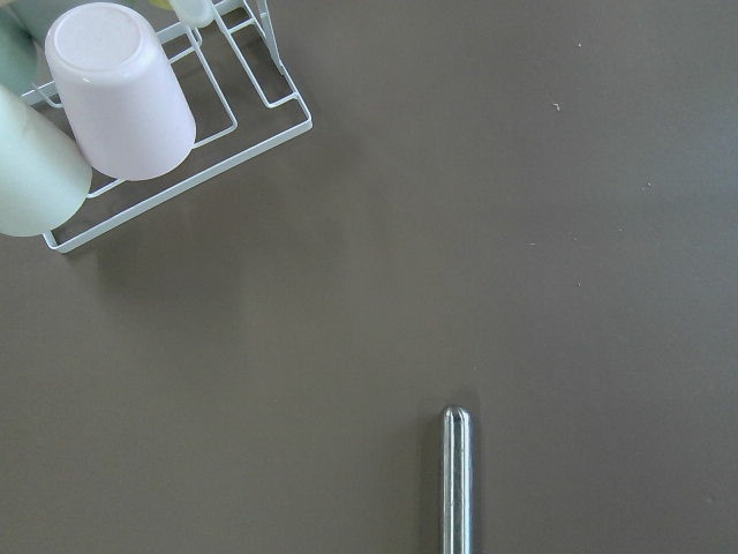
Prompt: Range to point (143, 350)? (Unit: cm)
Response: 41.1 cm.

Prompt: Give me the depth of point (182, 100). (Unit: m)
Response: 0.338 m from the camera.

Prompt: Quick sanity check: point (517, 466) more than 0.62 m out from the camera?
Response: no

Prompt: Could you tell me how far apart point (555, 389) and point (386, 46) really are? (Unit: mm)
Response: That's roughly 318 mm.

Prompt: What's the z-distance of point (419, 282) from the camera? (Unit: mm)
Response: 428 mm from the camera.

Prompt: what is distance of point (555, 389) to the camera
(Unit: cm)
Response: The camera is 41.6 cm from point (555, 389).

